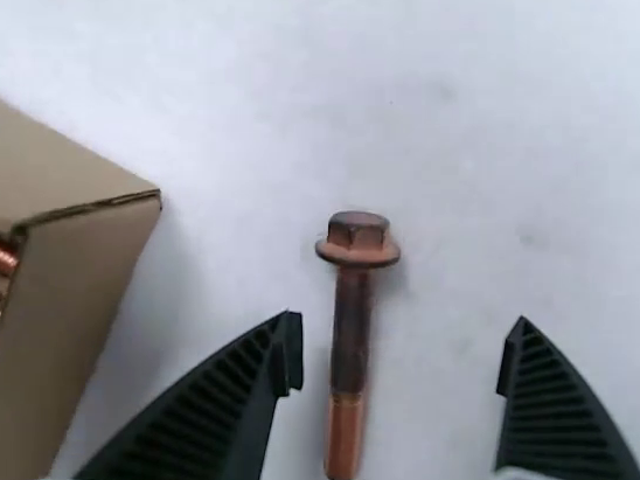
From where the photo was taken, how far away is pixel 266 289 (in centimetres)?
16.5

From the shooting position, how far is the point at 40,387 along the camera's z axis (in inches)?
5.58

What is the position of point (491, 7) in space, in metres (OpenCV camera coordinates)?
(0.047, -0.063, 0.145)

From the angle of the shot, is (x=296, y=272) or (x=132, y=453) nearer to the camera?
(x=132, y=453)

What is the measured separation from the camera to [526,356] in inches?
4.24

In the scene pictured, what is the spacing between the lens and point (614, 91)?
142 millimetres

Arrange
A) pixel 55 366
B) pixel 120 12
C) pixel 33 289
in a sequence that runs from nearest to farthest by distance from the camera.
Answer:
pixel 33 289
pixel 55 366
pixel 120 12

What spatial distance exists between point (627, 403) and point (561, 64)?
3.86 inches

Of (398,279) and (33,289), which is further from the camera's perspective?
(398,279)

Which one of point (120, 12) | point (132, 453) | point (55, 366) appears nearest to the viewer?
point (132, 453)

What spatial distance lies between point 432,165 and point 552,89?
37 mm

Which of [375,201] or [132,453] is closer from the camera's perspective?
[132,453]

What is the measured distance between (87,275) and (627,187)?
0.480ft

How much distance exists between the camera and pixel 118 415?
179 millimetres

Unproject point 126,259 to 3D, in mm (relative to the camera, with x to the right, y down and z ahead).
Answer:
(-57, 6, 158)

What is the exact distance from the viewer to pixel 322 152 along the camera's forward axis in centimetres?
15.8

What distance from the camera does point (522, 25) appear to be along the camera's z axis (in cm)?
14.4

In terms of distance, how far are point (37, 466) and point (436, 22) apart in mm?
180

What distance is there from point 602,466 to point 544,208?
0.09 meters

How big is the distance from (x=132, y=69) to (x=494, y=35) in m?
0.11

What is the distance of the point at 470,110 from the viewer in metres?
0.15

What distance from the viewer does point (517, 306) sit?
6.01 inches

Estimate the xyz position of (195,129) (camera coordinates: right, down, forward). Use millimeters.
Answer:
(-38, -34, 165)
